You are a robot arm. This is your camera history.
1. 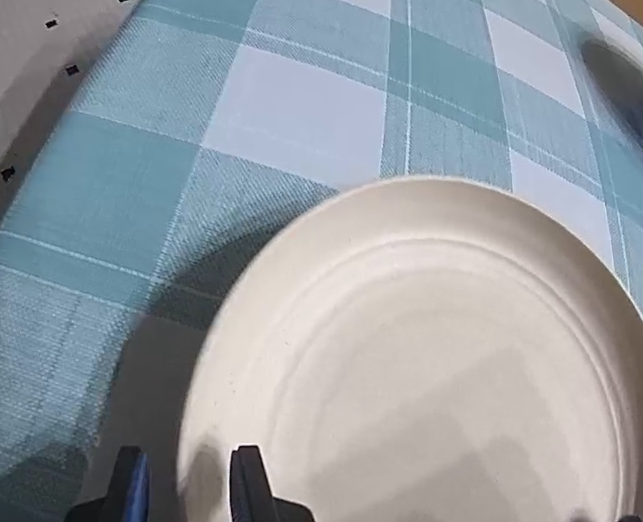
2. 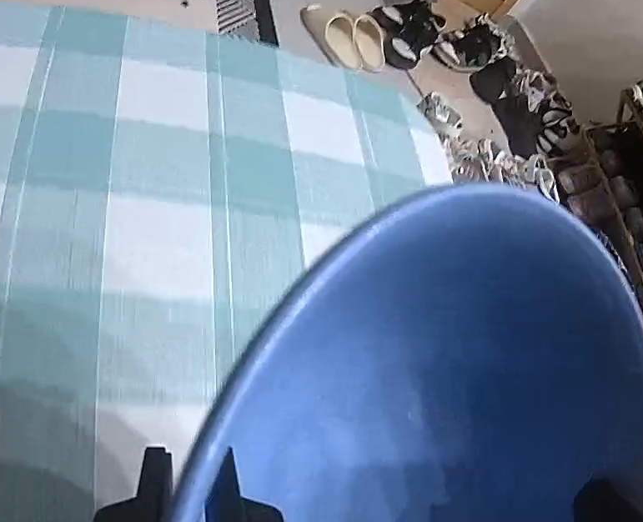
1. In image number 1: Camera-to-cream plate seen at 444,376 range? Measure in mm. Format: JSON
{"result_mm": 171}
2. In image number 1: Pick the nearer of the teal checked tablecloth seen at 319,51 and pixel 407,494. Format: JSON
{"result": "pixel 407,494"}
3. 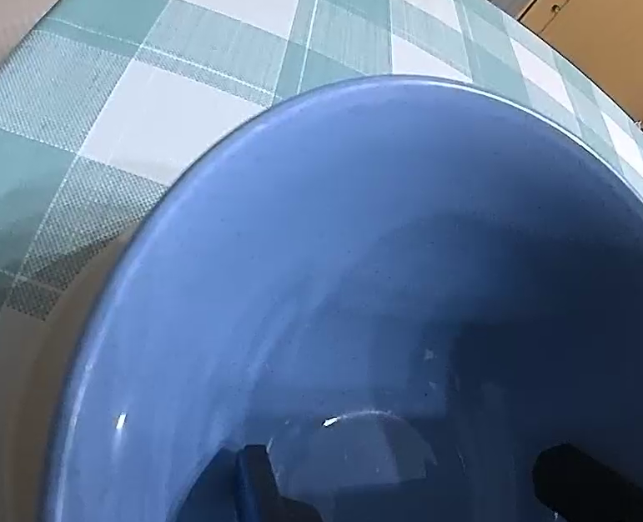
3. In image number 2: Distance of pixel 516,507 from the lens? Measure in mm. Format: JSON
{"result_mm": 159}
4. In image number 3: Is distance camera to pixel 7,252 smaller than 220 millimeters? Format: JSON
{"result": true}
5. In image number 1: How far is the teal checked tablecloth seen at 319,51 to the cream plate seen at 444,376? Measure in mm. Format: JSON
{"result_mm": 168}
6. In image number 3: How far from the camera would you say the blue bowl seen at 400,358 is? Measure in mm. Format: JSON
{"result_mm": 146}
